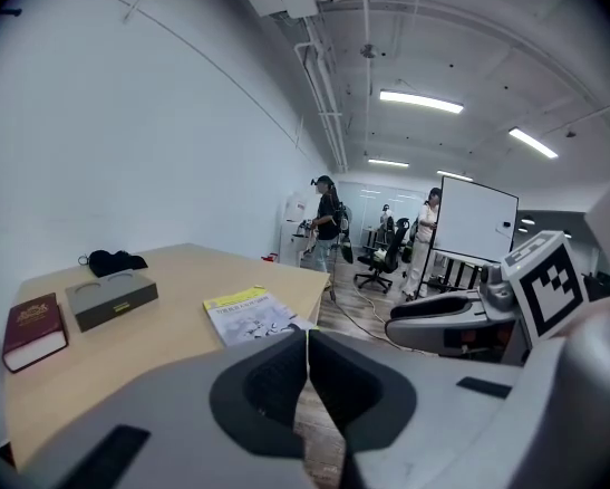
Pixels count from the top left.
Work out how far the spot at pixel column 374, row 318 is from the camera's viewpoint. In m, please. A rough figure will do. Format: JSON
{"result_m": 1.7}
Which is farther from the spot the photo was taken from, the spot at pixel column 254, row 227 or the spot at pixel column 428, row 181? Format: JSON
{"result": "spot at pixel column 428, row 181"}
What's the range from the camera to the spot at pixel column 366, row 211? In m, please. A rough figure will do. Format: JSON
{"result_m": 4.9}
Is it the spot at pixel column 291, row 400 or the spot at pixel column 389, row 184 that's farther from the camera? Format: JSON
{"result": "spot at pixel column 389, row 184"}
